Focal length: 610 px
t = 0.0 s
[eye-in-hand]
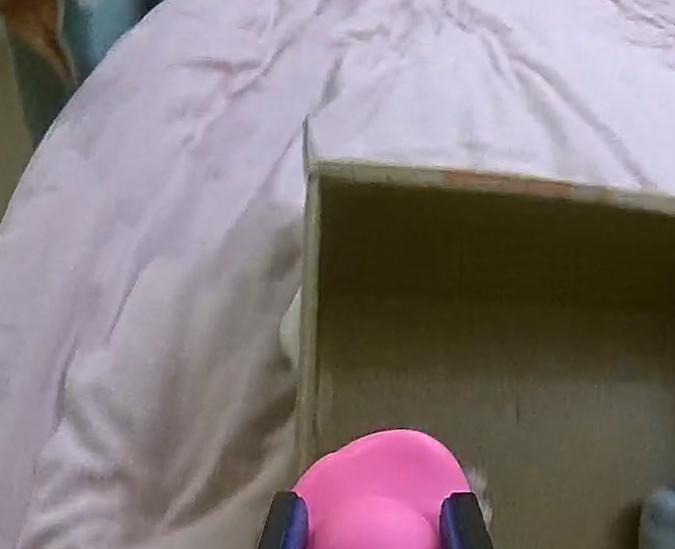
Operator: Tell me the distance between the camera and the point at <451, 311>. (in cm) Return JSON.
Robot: {"value_cm": 34}
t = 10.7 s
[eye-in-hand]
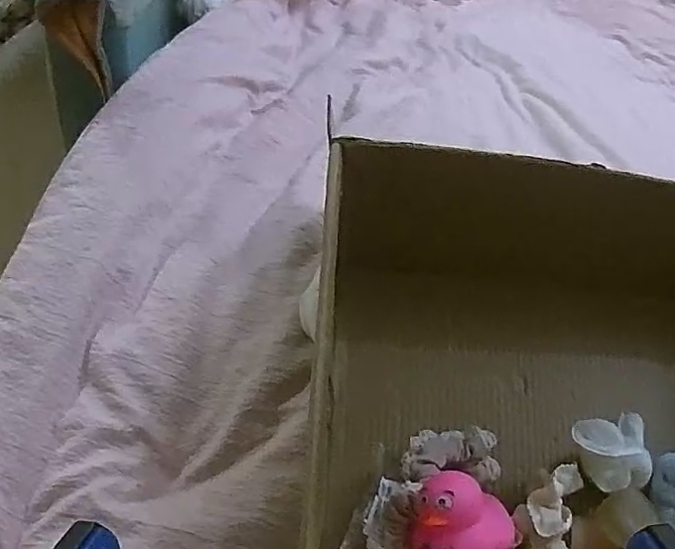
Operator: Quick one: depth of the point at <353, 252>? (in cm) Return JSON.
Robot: {"value_cm": 35}
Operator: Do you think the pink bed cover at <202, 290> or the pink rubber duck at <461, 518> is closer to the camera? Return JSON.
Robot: {"value": "pink rubber duck"}
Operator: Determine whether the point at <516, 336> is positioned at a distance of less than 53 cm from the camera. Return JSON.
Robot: {"value": true}
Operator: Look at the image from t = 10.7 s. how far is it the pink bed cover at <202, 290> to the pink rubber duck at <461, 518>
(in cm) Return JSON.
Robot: {"value_cm": 24}
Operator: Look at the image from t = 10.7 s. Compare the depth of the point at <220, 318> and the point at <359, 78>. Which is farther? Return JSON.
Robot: {"value": "point at <359, 78>"}
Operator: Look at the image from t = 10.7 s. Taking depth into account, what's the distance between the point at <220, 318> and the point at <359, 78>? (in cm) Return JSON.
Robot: {"value_cm": 43}
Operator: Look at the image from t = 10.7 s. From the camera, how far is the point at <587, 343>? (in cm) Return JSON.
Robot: {"value_cm": 34}
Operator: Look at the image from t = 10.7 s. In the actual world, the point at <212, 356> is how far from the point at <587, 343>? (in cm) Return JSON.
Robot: {"value_cm": 22}
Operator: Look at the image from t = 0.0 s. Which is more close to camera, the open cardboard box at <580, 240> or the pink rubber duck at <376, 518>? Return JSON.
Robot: {"value": "pink rubber duck"}
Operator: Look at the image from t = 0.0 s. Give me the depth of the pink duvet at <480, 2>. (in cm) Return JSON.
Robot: {"value_cm": 97}
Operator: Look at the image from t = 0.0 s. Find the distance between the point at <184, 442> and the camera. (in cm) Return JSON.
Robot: {"value_cm": 32}
